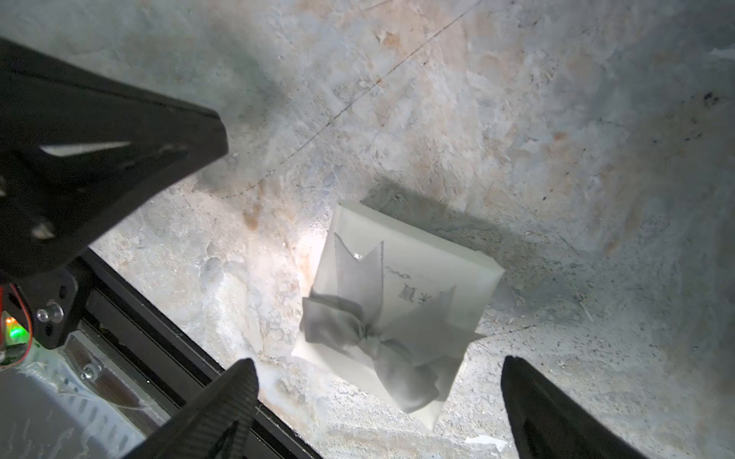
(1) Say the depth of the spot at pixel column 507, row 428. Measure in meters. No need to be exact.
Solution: About 0.14 meters
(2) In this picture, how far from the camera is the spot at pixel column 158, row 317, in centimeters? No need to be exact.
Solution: About 18 centimeters
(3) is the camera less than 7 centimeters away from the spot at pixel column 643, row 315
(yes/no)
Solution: No
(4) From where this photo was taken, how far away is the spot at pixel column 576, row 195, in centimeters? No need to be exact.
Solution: About 12 centimeters
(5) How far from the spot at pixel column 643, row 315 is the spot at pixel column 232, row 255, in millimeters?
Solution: About 226 millimeters
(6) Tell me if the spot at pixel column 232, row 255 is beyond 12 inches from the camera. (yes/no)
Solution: No
